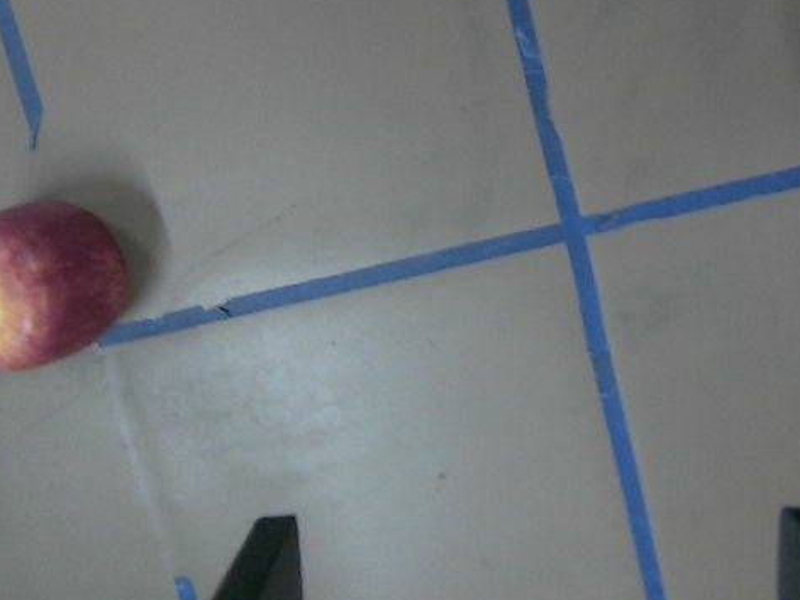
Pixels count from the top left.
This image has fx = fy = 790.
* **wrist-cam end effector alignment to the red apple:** 201 millimeters to the left / 24 millimeters up
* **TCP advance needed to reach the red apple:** 176 millimeters
